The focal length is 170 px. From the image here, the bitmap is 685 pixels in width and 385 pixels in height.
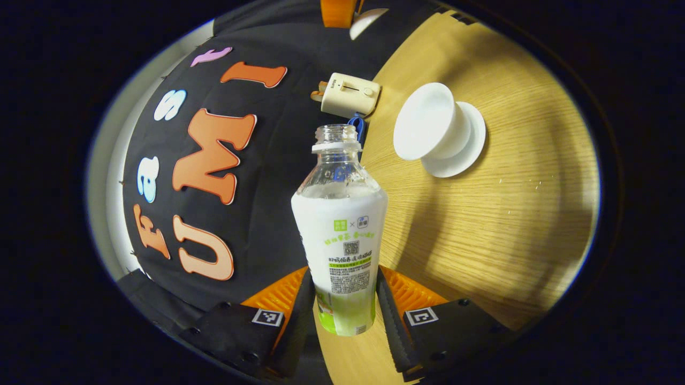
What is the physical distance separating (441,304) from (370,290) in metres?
0.06

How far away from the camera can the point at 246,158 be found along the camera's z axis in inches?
20.54

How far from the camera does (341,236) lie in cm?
8.5

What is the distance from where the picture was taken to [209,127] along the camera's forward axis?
458 mm

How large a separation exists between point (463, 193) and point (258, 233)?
61.8 cm

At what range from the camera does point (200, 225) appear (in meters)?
0.49

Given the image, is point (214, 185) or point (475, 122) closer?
point (475, 122)

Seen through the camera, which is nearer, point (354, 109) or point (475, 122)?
point (475, 122)

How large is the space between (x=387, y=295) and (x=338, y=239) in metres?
0.06

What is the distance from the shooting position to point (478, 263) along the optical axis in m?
0.09

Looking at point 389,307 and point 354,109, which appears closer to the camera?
point 389,307

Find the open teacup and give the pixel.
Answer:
(428, 123)

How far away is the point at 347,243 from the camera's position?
0.09 m

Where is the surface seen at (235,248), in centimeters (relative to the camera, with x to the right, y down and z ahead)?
(-40.9, 23.2, 53.5)

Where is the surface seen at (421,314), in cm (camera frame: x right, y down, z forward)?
(4.0, 6.8, 5.9)

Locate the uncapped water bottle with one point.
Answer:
[342, 236]

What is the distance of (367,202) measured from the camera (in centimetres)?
8.4

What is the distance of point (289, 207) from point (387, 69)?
635 millimetres

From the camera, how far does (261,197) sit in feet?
1.82
